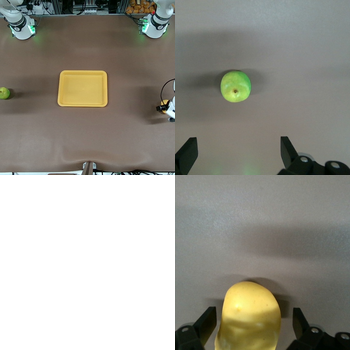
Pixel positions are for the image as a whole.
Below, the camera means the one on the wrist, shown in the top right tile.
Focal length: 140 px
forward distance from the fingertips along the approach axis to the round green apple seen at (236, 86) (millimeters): 188
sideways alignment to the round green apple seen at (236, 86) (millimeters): left 17
